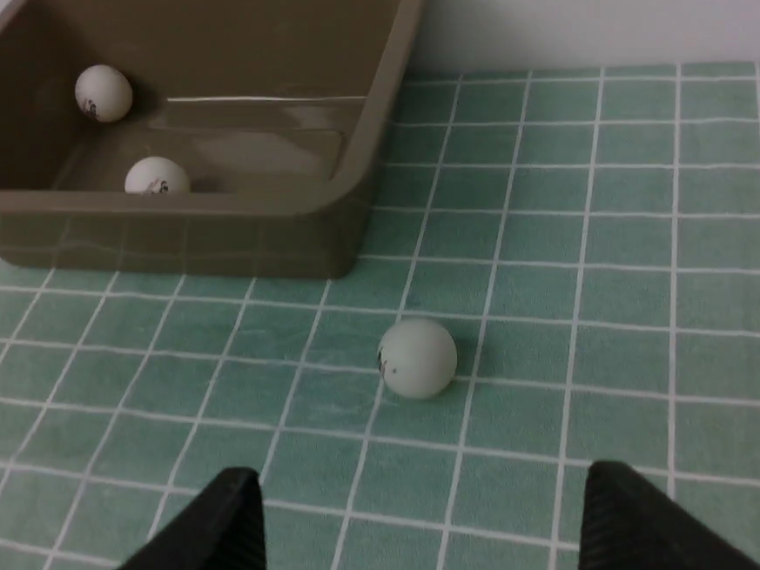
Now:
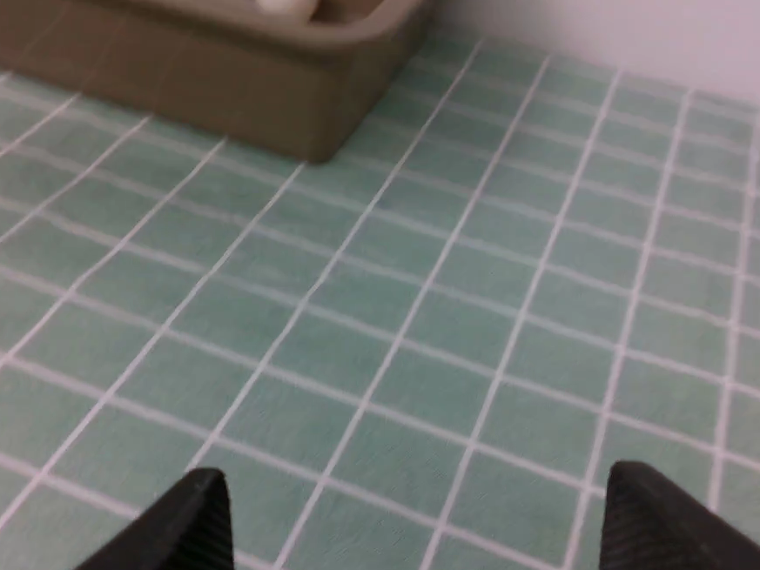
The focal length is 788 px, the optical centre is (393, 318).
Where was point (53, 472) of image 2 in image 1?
out of view
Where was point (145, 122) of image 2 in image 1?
[182, 283]
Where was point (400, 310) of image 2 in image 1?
[455, 414]
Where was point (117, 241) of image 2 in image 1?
[193, 418]
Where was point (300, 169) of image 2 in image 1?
[329, 286]
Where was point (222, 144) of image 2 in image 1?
[254, 285]
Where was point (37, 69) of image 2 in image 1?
[76, 260]
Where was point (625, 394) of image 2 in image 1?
[683, 447]
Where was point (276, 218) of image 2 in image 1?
[321, 348]
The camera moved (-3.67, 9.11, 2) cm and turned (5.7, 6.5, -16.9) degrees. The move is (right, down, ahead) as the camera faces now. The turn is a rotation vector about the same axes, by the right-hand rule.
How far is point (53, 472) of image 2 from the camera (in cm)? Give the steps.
Same point in image 1: out of view, so can't triangulate
Depth by eye ≈ 29.3 cm
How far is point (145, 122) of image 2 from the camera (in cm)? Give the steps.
Same point in image 1: (182, 283)
Lens distortion: small
Without the rotation = (182, 283) rotated by (-5.7, -6.5, 16.9) degrees = (94, 285)
Parallax in y = 285 - 122 = 163 px
Pixels from centre = 285 - 318 = -33 px
Depth = (focal length × move down - pixels from centre × move ahead) / parallax = (788 × 9.11 - (-33) × 2) / 163 = (7178.68 - (-66)) / 163 = 7244.68 / 163 = 44.4 cm
